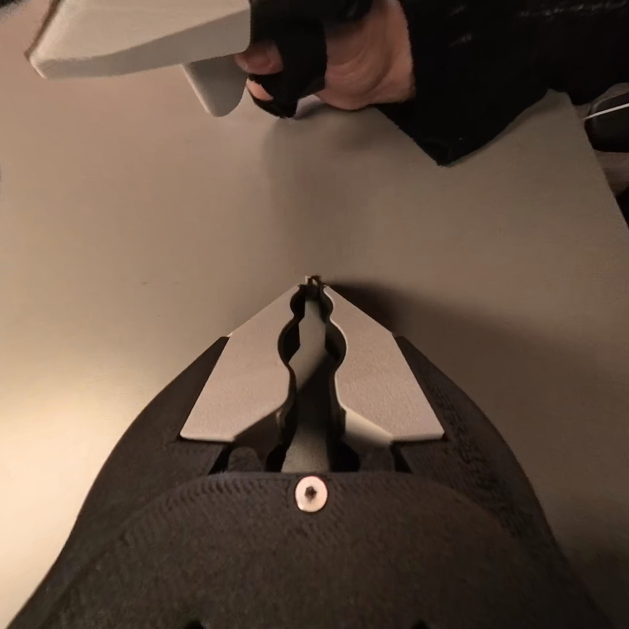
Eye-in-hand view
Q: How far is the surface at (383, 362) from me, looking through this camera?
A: Around 3.4 in.
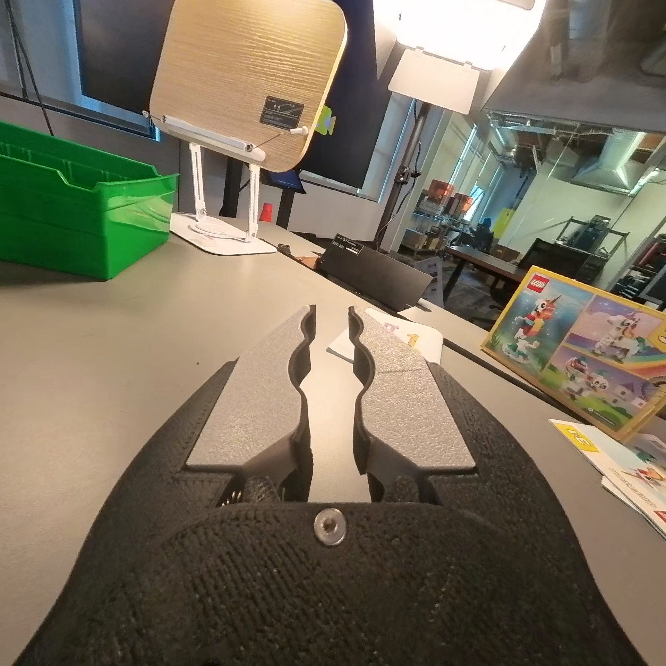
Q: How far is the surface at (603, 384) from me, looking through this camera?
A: Around 13.0 in.
